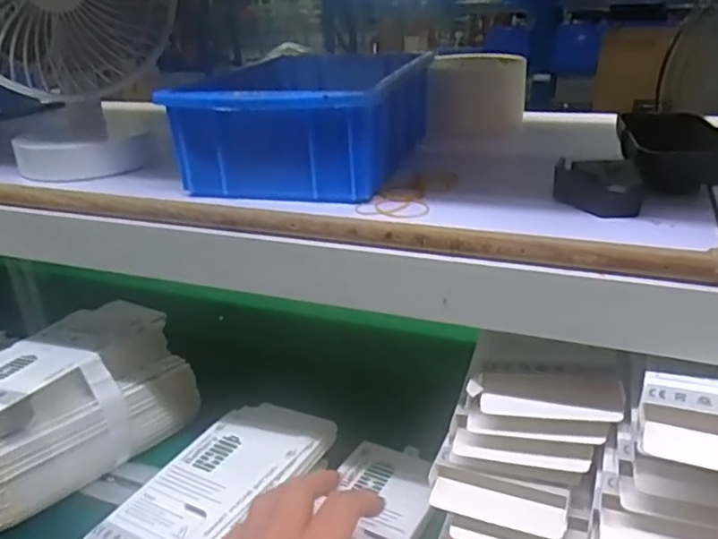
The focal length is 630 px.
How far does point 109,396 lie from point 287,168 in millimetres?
249

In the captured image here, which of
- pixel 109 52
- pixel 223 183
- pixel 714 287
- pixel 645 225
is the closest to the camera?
pixel 714 287

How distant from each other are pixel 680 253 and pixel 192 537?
1.061 feet

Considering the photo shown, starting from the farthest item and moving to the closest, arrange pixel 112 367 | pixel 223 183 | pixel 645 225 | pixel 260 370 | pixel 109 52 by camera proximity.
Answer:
pixel 260 370 > pixel 112 367 > pixel 109 52 > pixel 223 183 > pixel 645 225

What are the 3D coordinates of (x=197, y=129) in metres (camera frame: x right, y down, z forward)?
(-0.094, -0.081, 0.364)

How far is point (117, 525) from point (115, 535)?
11 mm

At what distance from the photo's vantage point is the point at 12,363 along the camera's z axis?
19.49 inches

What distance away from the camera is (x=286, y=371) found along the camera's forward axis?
0.892 meters

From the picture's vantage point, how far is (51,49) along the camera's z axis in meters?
0.405

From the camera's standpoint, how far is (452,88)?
511 millimetres

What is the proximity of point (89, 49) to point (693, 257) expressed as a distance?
38.4cm

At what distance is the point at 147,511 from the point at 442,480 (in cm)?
20.3

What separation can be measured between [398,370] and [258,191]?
0.544 metres

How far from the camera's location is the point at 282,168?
36.4 centimetres

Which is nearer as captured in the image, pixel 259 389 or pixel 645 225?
pixel 645 225

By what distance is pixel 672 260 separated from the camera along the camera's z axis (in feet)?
0.934

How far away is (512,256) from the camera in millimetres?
312

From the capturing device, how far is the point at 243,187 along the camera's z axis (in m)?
0.376

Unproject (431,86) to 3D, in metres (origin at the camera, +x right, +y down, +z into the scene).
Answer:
(0.058, -0.145, 0.498)

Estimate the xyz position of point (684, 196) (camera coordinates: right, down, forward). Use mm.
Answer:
(185, -41, 356)

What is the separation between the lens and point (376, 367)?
896 mm

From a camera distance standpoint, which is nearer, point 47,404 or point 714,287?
point 714,287

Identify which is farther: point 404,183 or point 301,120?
point 404,183
